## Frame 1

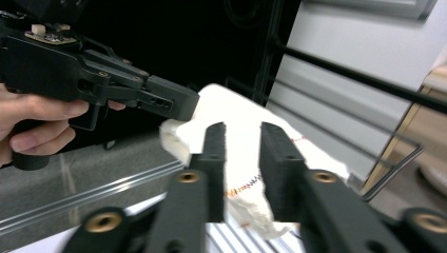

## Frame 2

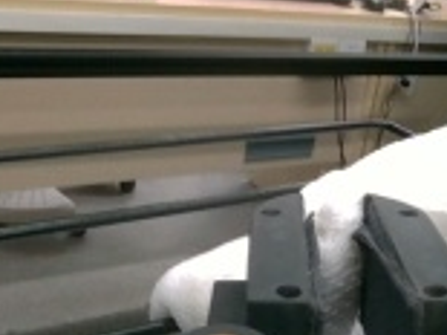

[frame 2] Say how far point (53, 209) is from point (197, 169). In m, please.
About 0.49 m.

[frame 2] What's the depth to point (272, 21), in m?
About 1.49 m.

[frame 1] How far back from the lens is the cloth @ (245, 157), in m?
About 0.17 m.

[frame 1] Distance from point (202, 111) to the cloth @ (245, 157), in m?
About 0.06 m.

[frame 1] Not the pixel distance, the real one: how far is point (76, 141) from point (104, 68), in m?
About 1.38 m.

